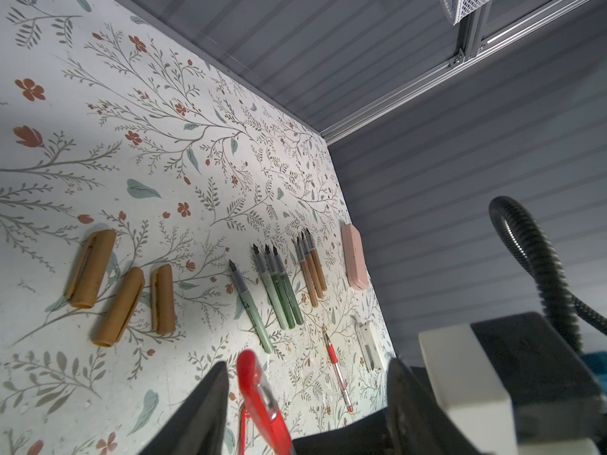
**Question:** Looking at this frame, how far are the fingertips from the red pen cap @ [261, 405]? Use a full sentence.
**Answer:** The separation between the fingertips and the red pen cap @ [261, 405] measures 2.3 cm.

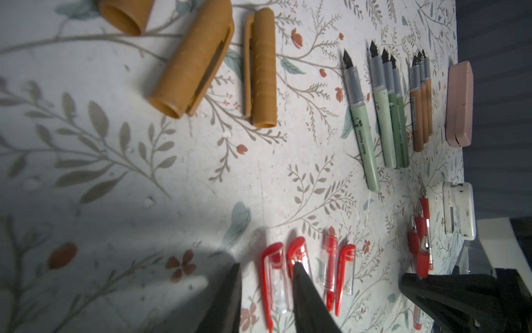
**Question:** Looking at this frame, how far are the fingertips from the green pen @ [355, 96]? Use a full sentence.
**Answer:** The separation between the fingertips and the green pen @ [355, 96] measures 14.2 cm.

